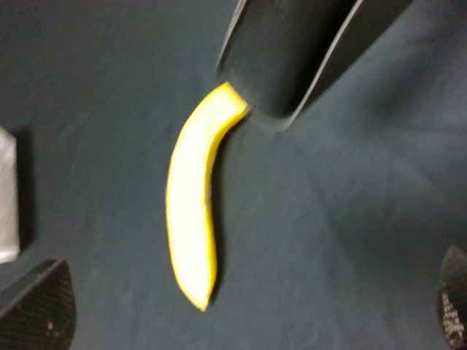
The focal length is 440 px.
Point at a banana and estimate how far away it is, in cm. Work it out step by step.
Position in the image: (222, 109)
Edges: (179, 286), (219, 86)
Span in the image = sqrt((219 - 179)**2 + (286 - 86)**2) = 204 px
True span ~ 16.9 cm
Distance from the camera = focal length * true span / span in the image = 440 * 16.9 / 204 = 36.5 cm
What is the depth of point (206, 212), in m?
0.351
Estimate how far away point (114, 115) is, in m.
0.416
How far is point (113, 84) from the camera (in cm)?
42.6
